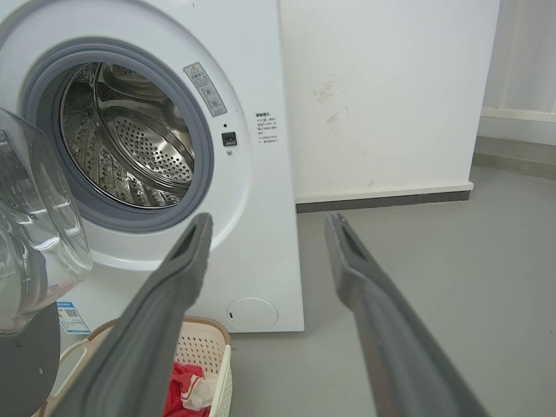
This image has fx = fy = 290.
<question>Between pixel x=321, y=341 and pixel x=464, y=66, how far is it?
[A] 4.31 metres
[B] 0.96 metres
[C] 2.03 metres
[D] 0.45 metres</question>
<answer>[B] 0.96 metres</answer>
<question>Calculate the distance from pixel x=92, y=139 to pixel x=455, y=285.
[A] 1.86 metres
[B] 5.85 metres
[C] 1.05 metres
[D] 3.30 metres</question>
<answer>[C] 1.05 metres</answer>
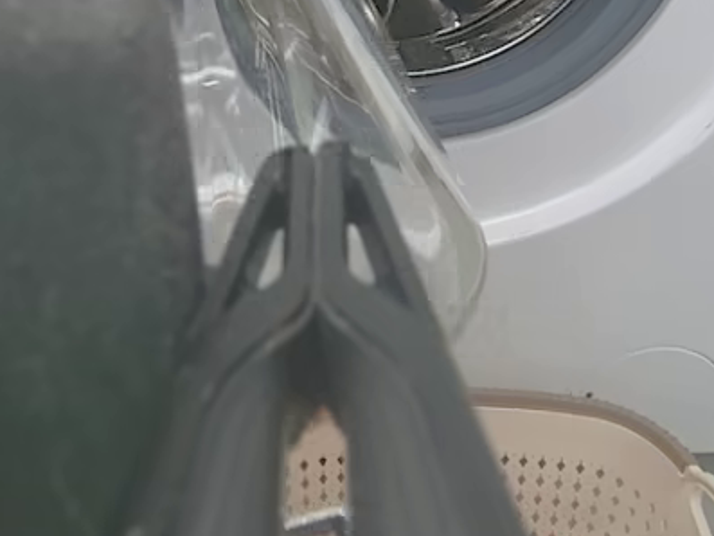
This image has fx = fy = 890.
<question>Between pixel x=542, y=204 and pixel x=698, y=110, how far is it?
[A] 0.12 metres
[B] 0.06 metres
[C] 0.01 metres
[D] 0.03 metres</question>
<answer>[A] 0.12 metres</answer>
<question>Calculate the distance from pixel x=693, y=367 to pixel x=482, y=151.
[A] 0.25 metres
[B] 0.10 metres
[C] 0.39 metres
[D] 0.16 metres</question>
<answer>[A] 0.25 metres</answer>
